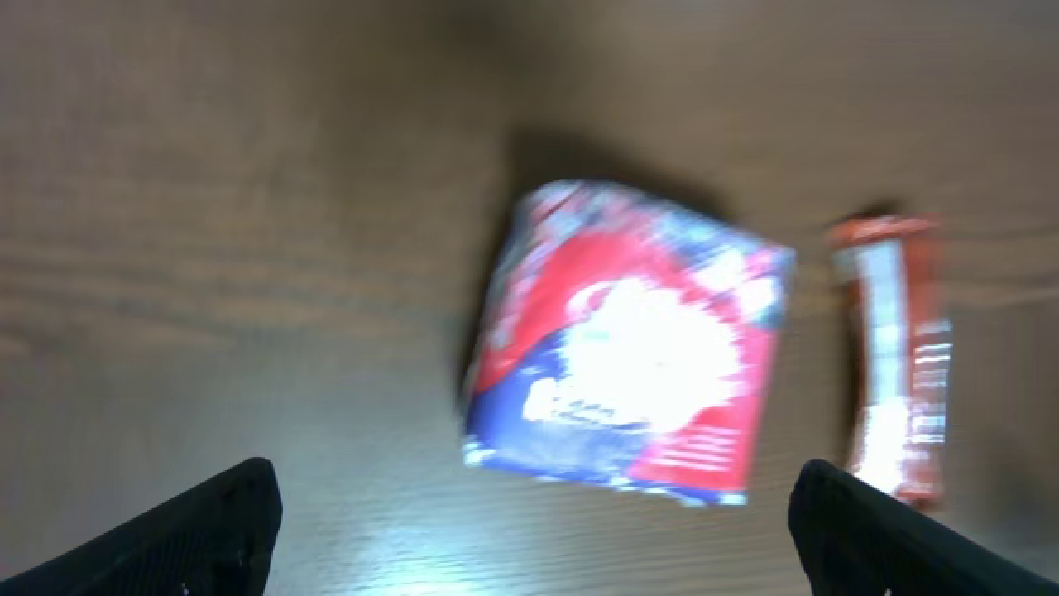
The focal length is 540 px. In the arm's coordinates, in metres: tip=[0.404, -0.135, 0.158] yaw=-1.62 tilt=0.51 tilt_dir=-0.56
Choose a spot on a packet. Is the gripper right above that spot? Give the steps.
Packet: pixel (619, 371)
Going straight down, the gripper lands at: (438, 364)
Gap right in the picture ≈ 0.067 m
Gap up in the picture ≈ 0.003 m
Picture right, in the arm's axes = (cos(yaw), sin(yaw)) = (cos(-1.62), sin(-1.62)) = (-0.049, -0.999)
Picture up, in the arm's axes = (-sin(yaw), cos(yaw)) = (0.999, -0.049)
Move = gap right · picture right + gap up · picture up = 0.067 · (-0.049, -0.999) + 0.003 · (0.999, -0.049) = (0.000, -0.067) m
Target = tip + move = (0.404, -0.135) + (0.000, -0.067) = (0.404, -0.202) m
Distance to move = √(0.000² + (-0.067)²) = 0.067 m
Lined up (within 0.02 m)? 0.067 ≥ 0.02, so no
